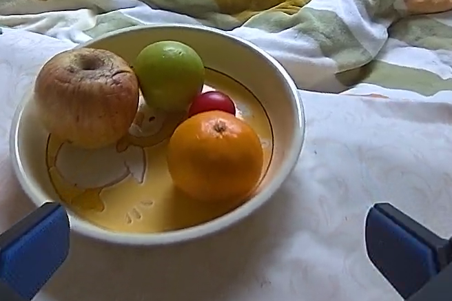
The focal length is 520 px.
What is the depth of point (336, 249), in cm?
29.5
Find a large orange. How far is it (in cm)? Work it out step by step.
Pixel: (216, 156)
Opposite edges: (166, 158), (265, 158)
Apparent size = 265 - 166 = 99 px
True size ≈ 5.9 cm
Distance = focal length * true size / apparent size = 520 * 5.9 / 99 = 31.0 cm
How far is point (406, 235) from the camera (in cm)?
10.8
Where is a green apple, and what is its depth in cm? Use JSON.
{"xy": [171, 74], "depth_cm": 34.5}
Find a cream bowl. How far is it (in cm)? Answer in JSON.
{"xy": [292, 105], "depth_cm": 33.8}
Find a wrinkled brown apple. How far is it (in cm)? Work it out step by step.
Pixel: (87, 96)
Opposite edges: (34, 98), (139, 98)
Apparent size = 139 - 34 = 105 px
True size ≈ 6.8 cm
Distance = focal length * true size / apparent size = 520 * 6.8 / 105 = 33.7 cm
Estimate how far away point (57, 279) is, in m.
0.283
